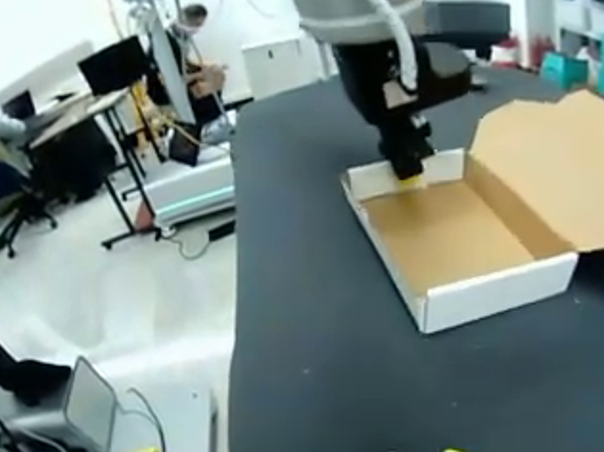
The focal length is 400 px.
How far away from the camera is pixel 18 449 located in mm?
782

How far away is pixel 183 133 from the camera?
1.911 meters

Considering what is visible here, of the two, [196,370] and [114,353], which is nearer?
[196,370]

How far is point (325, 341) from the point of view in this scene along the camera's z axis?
303mm

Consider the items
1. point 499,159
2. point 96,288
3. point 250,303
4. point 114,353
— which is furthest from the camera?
point 96,288

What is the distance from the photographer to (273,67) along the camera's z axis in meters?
2.831

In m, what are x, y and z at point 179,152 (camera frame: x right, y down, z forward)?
(-0.604, -0.385, 1.927)

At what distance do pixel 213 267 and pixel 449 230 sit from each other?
4.565 feet

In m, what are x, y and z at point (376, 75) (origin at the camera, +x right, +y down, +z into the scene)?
(0.058, -0.122, 0.302)

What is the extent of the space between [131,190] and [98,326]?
3.749ft

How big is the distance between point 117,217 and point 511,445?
8.056 feet

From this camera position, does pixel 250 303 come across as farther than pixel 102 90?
No

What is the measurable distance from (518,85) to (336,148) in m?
0.506

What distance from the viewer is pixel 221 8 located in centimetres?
276.8

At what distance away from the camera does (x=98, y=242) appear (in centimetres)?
211.5

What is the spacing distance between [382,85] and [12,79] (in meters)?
3.673

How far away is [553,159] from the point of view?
1.168ft

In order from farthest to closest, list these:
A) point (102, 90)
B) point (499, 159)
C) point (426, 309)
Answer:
1. point (102, 90)
2. point (499, 159)
3. point (426, 309)

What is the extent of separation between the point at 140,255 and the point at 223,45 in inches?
75.60

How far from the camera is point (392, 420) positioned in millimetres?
236

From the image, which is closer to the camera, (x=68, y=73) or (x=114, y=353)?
(x=114, y=353)

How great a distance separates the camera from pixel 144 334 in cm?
140.8

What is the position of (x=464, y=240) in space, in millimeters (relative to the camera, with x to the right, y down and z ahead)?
(157, 9, 366)
